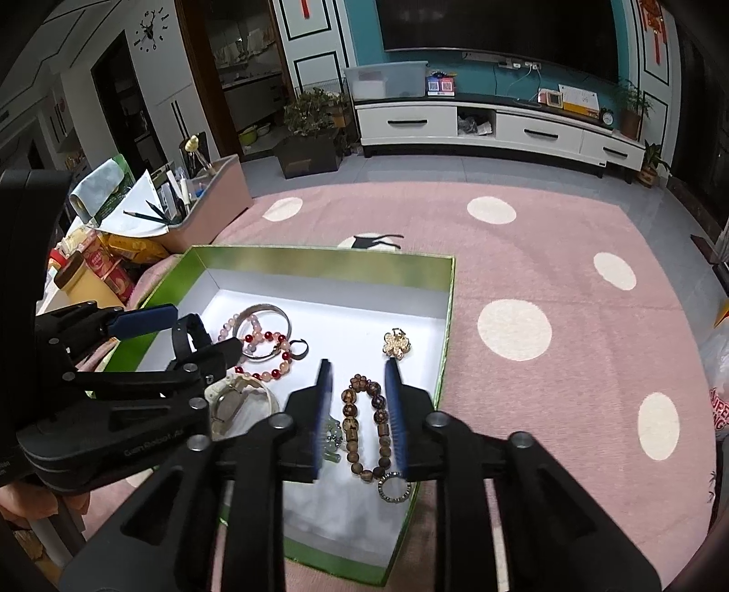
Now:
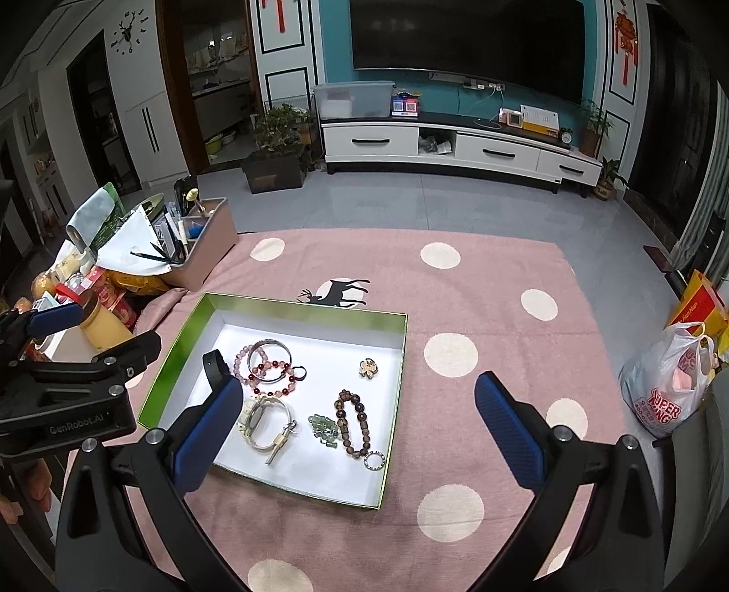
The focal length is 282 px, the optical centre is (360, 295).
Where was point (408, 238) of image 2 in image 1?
[452, 191]
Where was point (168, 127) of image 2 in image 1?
[198, 118]
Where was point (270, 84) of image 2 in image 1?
[300, 70]
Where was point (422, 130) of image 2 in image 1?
[460, 110]
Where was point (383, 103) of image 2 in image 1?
[418, 83]
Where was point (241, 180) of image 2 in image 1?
[275, 166]
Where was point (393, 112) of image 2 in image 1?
[429, 92]
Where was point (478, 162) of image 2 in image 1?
[520, 144]
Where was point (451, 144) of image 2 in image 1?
[491, 125]
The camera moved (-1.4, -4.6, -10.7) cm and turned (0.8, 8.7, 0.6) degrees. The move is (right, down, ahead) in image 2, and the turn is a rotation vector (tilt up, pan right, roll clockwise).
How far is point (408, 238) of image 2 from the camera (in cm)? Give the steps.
Match in image 1: (452, 191)
Lens distortion: too large to triangulate
Depth by eye ≈ 52.3 cm
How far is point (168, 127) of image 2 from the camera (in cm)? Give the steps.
Match in image 1: (198, 118)
Lens distortion: too large to triangulate
Depth by eye ≈ 176.1 cm
